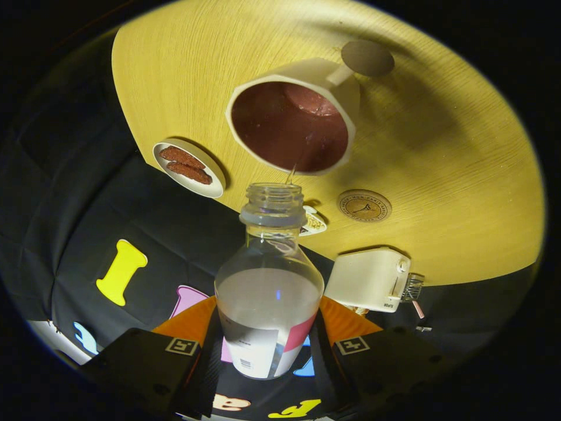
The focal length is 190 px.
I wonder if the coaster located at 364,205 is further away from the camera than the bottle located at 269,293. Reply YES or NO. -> YES
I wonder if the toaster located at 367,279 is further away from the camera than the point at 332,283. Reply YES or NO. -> NO
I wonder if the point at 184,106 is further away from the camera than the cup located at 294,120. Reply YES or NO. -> YES
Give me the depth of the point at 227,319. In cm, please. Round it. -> roughly 9 cm
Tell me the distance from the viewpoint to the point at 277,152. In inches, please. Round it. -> roughly 6 in
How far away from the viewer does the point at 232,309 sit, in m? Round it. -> roughly 0.08 m
